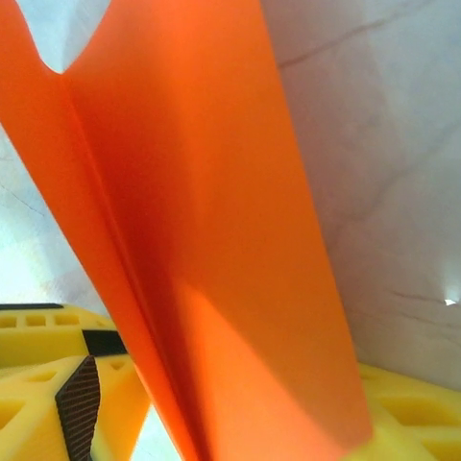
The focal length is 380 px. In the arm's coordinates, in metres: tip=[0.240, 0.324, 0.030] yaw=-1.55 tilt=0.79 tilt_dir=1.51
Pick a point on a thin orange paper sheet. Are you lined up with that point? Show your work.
Thin orange paper sheet: at (157, 151)
Where the gripper would land if lowered straight down: (218, 359)
Gap right in the picture ≈ -0.025 m
Gap up in the picture ≈ 0.050 m
Picture right, in the arm's axes = (cos(yaw), sin(yaw)) = (cos(-1.55), sin(-1.55)) = (0.021, -1.000)
Picture up, in the arm's axes = (-sin(yaw), cos(yaw)) = (1.000, 0.021)
Move = gap right · picture right + gap up · picture up = -0.025 · (0.021, -1.000) + 0.050 · (1.000, 0.021) = (0.049, 0.026) m
Target = tip + move = (0.240, 0.324) + (0.049, 0.026) = (0.289, 0.350) m
Distance to move = √(0.049² + 0.026²) = 0.055 m
Lined up (within 0.02 m)? 0.055 ≥ 0.02, so no
